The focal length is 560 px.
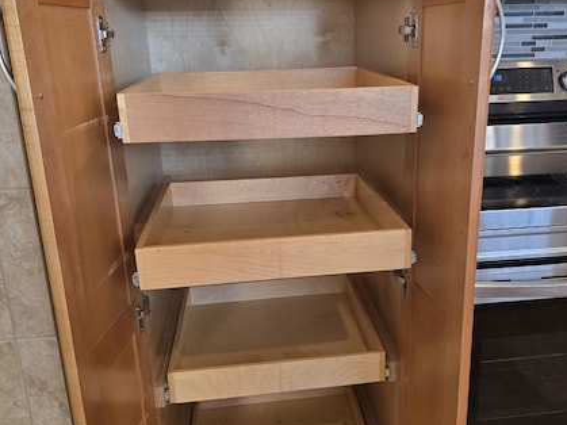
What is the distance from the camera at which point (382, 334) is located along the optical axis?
1520mm

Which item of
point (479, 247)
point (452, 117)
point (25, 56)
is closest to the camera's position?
point (25, 56)

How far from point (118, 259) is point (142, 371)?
11.3 inches

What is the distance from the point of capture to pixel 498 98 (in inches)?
60.3

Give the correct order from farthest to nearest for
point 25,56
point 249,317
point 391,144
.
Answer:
point 249,317
point 391,144
point 25,56

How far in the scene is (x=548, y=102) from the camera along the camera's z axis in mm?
1551

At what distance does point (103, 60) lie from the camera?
1116mm

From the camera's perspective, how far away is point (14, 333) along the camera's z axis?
1.12 meters

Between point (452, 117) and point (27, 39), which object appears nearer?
point (27, 39)

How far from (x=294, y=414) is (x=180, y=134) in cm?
115

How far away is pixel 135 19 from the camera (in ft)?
4.87

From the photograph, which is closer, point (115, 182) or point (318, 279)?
point (115, 182)

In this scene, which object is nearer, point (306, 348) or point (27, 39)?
point (27, 39)

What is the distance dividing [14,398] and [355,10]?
1.28 metres

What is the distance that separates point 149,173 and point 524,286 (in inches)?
38.8

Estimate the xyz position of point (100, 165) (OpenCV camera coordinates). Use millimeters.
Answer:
(-336, -86, 1082)

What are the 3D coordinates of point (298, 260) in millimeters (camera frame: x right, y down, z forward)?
(32, 99, 1156)

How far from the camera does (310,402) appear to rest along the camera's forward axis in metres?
1.89

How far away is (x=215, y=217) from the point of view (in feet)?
4.87

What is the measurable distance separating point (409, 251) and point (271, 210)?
1.54 feet

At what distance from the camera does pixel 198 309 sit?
179cm

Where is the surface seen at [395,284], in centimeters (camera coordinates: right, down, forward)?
(29, 19, 143)

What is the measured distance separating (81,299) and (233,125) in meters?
0.40
